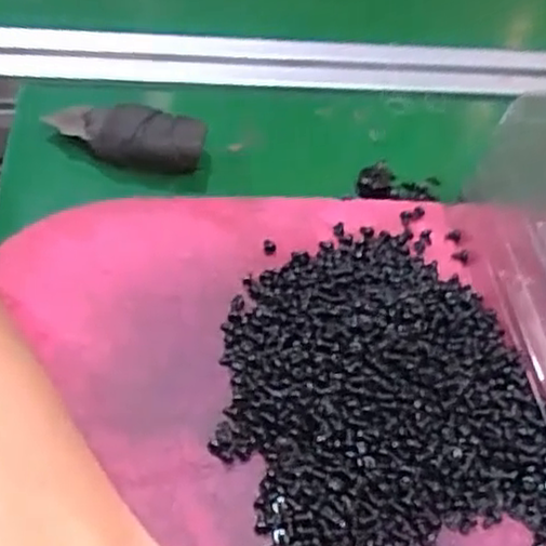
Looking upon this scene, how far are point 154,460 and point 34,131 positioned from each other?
177mm

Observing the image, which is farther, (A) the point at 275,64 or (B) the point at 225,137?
(A) the point at 275,64

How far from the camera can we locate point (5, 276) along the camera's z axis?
0.294 metres

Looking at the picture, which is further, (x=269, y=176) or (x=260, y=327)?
(x=269, y=176)

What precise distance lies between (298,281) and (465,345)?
2.61 inches

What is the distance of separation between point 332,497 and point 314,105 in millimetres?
209

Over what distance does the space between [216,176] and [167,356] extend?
0.114 metres

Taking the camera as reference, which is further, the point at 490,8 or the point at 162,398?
the point at 490,8

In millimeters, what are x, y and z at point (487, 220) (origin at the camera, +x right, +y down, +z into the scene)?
(91, -23, 336)

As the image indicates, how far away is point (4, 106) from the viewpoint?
0.402 meters

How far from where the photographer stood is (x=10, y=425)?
191 millimetres

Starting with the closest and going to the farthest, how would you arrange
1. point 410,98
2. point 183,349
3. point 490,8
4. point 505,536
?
1. point 505,536
2. point 183,349
3. point 410,98
4. point 490,8

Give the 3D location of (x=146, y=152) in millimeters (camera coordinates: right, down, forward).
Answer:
(-56, -53, 340)

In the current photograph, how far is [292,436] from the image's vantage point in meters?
0.260

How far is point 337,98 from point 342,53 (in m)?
0.044

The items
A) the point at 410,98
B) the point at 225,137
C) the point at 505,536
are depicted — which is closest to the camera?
the point at 505,536

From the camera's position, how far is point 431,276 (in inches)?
12.27

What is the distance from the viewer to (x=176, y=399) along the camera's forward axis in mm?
268

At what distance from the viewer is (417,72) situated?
1.407ft

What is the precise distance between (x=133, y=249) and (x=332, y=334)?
8.8cm

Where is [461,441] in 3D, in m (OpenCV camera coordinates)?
(0.064, 0.058, 0.269)

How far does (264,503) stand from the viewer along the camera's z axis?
0.248m

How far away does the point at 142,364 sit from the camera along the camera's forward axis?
27.7 centimetres
